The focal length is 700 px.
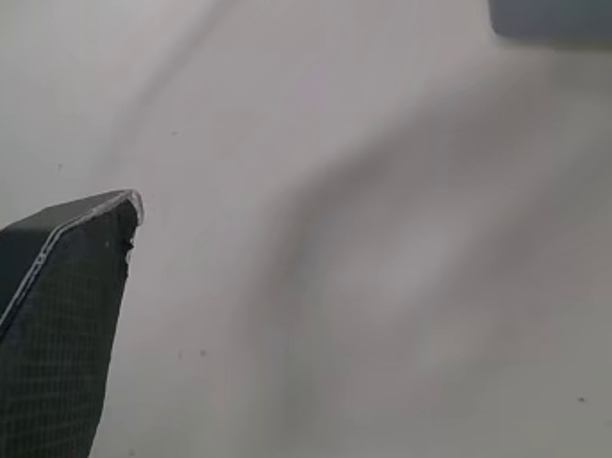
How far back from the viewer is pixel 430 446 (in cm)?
14.1

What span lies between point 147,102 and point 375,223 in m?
0.08

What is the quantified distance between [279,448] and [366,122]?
0.258 feet

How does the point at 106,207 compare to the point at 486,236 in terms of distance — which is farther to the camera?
the point at 486,236

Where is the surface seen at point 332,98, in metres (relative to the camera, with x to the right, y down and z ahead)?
(0.007, -0.033, 0.179)

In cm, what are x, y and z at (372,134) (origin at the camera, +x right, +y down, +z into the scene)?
(1.6, -2.3, 17.1)

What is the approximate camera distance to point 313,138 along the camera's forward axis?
0.579 feet

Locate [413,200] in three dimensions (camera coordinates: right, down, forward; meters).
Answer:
(0.025, -0.007, 0.162)

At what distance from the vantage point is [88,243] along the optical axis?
0.278 feet

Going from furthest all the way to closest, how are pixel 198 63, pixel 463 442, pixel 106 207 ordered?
pixel 198 63 > pixel 463 442 > pixel 106 207

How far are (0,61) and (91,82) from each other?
41mm

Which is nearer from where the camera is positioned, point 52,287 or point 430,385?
point 52,287

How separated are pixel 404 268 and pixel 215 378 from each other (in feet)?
0.16

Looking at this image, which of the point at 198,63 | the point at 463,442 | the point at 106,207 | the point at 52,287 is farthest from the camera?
the point at 198,63

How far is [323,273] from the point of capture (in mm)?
163

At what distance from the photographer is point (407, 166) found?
0.542 ft

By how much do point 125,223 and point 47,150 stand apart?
116mm

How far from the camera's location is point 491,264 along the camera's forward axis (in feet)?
0.49

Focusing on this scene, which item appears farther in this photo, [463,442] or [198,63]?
[198,63]

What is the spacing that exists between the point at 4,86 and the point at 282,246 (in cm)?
11.6

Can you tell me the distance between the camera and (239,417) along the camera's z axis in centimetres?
15.7

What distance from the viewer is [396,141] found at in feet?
0.55

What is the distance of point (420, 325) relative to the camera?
0.15 m
